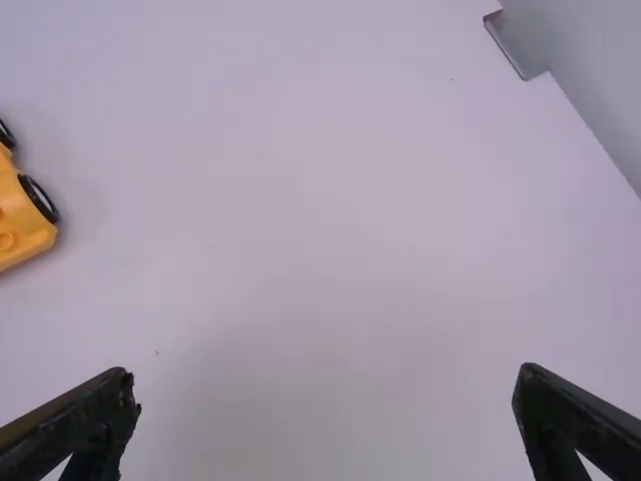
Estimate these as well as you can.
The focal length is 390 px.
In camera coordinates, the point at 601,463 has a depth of 66 mm.
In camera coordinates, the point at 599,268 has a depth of 284 mm.
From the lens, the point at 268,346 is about 217 mm away.
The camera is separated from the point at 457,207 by 268 mm.
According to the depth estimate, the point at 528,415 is 89 mm from the camera.
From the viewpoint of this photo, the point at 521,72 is 317 mm away.
